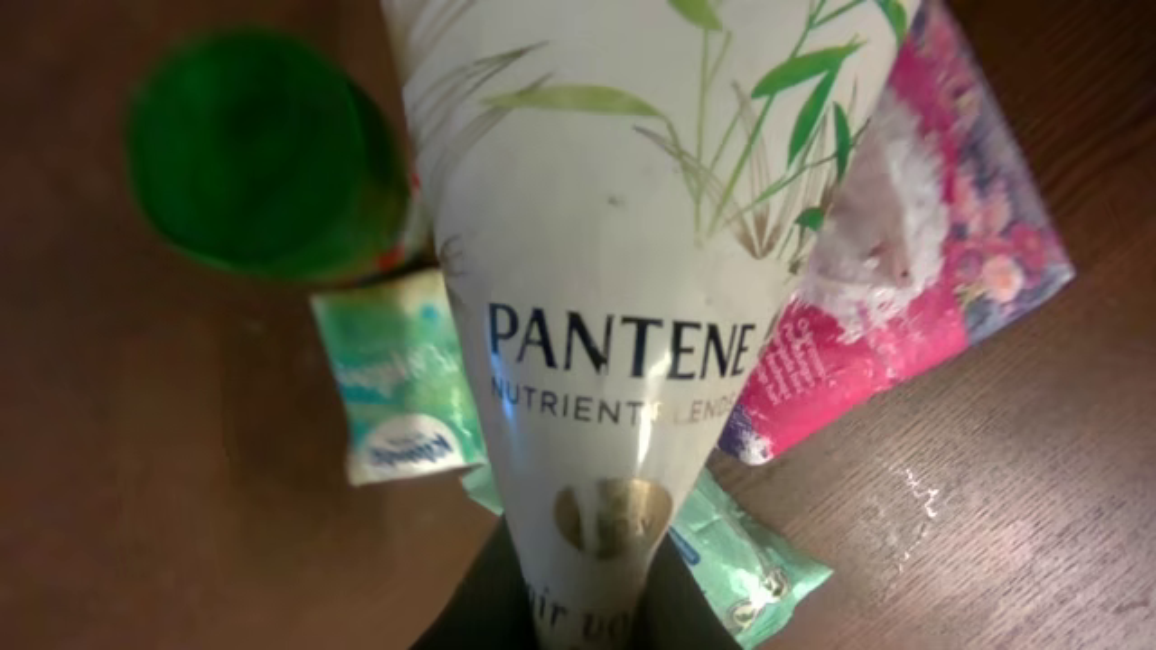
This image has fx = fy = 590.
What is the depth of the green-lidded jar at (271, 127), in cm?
15.6
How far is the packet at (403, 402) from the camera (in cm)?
21.8
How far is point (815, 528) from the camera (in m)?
0.245
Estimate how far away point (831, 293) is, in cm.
17.7
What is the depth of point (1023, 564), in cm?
24.5
